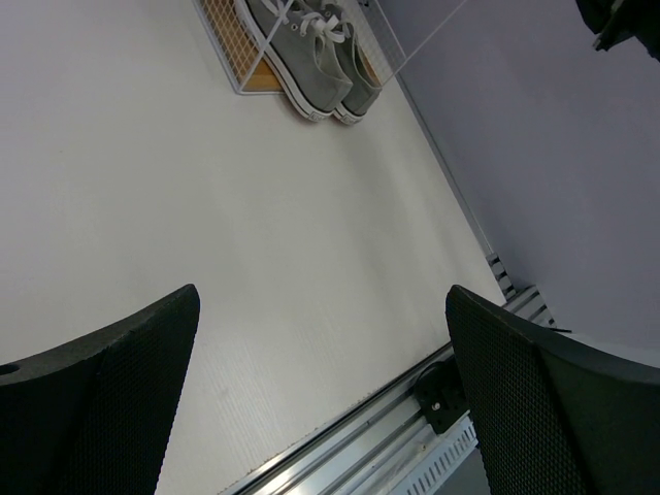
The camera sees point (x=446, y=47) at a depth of 79 cm.
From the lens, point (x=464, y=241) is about 71 cm away.
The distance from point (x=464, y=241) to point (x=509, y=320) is 63 cm.
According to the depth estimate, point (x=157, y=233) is 40 cm from the camera.
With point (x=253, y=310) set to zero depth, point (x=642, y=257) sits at 21 cm.
